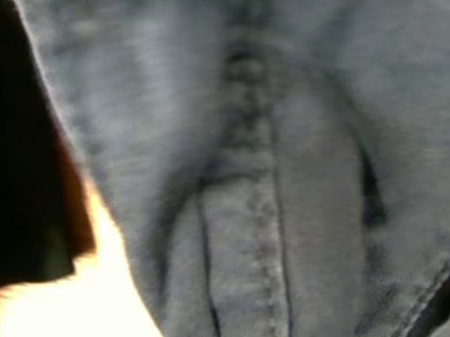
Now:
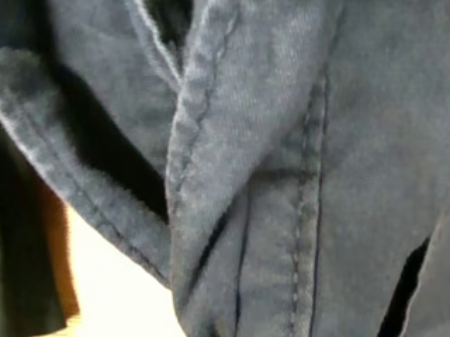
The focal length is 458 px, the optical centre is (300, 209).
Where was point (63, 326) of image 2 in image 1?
[69, 270]
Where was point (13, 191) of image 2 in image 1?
out of view
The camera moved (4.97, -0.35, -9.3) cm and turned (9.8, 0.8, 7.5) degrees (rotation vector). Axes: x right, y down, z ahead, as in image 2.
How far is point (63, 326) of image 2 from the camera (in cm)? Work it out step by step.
Match in image 1: (69, 270)
Lens distortion: small
With the camera's turn undone = (69, 270) rotated by (-9.8, -0.8, -7.5) degrees = (66, 385)
Shift in y = 385 − 326 = 59 px
Pixels from centre = 385 − 209 = 176 px
Depth = (focal length × move down − pixels from centre × move ahead) ÷ shift = (458 × (-0.35) − 176 × (-9.3)) ÷ 59 = (-160.3 − (-1636.8)) ÷ 59 = 1476.5 ÷ 59 = 25.0 cm
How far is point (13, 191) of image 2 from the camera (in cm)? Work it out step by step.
Match in image 1: out of view, so can't triangulate
Depth ≈ 23.2 cm
